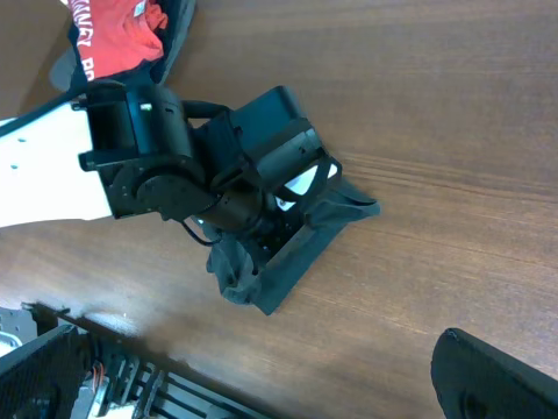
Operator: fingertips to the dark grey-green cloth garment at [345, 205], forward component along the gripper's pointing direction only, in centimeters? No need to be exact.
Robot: 38 cm
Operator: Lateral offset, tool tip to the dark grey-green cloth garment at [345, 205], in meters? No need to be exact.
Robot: 0.11 m right
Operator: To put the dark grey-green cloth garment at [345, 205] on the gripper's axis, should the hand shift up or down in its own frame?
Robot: down
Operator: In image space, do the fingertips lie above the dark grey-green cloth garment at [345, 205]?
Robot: no
